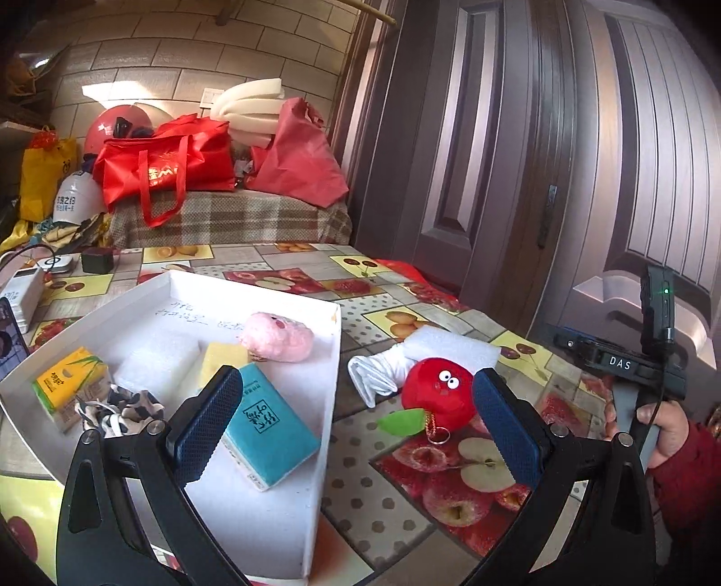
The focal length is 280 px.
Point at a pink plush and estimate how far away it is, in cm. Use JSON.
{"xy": [277, 336], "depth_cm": 23.6}
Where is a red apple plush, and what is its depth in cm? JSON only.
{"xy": [437, 395], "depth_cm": 19.5}
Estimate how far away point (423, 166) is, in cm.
89.4
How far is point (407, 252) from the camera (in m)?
0.987
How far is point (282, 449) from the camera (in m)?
0.145
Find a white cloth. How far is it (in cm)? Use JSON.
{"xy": [374, 374], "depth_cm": 22.8}
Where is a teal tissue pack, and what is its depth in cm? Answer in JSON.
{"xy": [266, 428], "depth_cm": 15.0}
